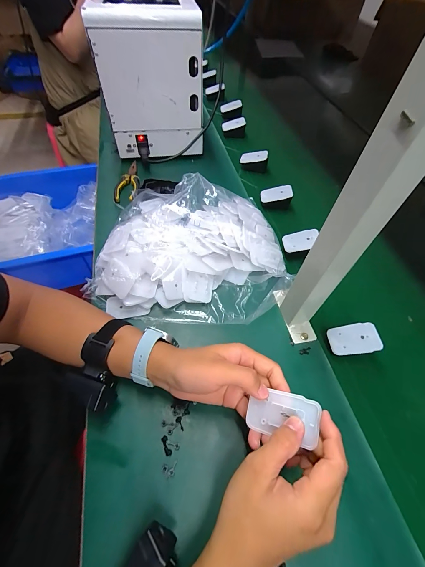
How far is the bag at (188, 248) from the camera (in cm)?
46.8
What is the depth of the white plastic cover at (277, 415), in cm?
25.6
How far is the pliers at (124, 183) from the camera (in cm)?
59.7
